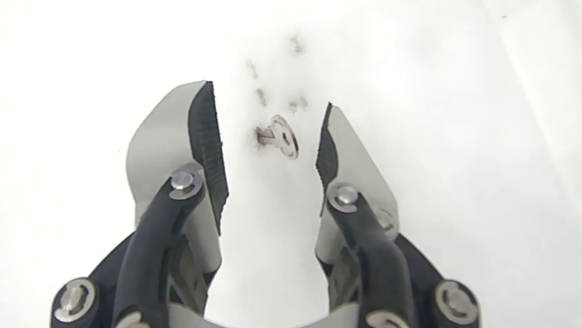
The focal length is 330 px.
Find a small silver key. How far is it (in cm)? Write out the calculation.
Pixel: (279, 136)
Edge pixels: (267, 125), (292, 160)
Span in the image = sqrt((292 - 267)^2 + (160 - 125)^2) = 43 px
True span: about 2.1 cm
Depth = focal length * true span / span in the image = 330 * 2.1 / 43 = 16.1 cm
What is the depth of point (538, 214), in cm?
13.7
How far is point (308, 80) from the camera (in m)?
0.158
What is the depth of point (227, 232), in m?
0.171
